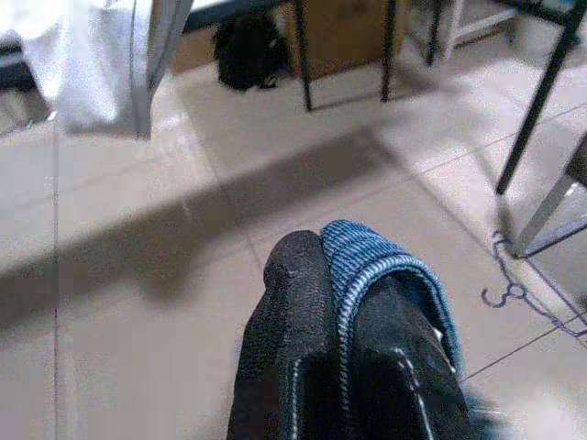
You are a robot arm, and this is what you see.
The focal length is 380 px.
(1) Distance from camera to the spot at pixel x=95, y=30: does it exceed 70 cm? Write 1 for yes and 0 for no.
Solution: 0
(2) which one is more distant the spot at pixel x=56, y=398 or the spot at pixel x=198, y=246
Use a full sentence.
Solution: Between the spot at pixel x=56, y=398 and the spot at pixel x=198, y=246, the more distant from the lens is the spot at pixel x=198, y=246.
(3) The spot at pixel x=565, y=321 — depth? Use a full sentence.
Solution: Seen from the camera, the spot at pixel x=565, y=321 lies at a depth of 83.7 cm.
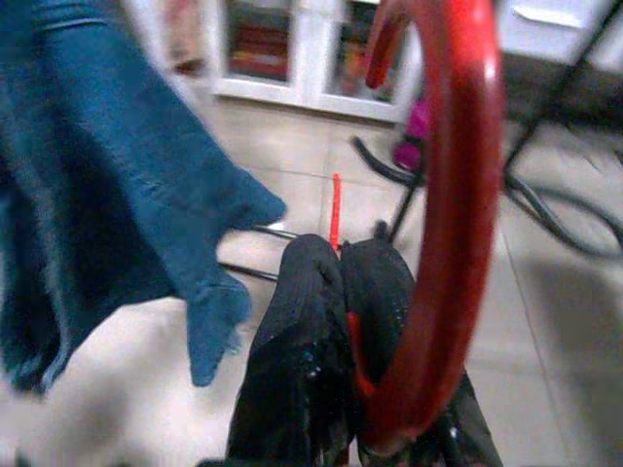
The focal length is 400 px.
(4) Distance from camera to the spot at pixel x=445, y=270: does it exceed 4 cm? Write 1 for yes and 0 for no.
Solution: 1
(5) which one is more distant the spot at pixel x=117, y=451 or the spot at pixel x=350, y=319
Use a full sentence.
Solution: Between the spot at pixel x=117, y=451 and the spot at pixel x=350, y=319, the more distant from the lens is the spot at pixel x=117, y=451.
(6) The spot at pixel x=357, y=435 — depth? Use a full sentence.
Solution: Seen from the camera, the spot at pixel x=357, y=435 lies at a depth of 6.4 cm.
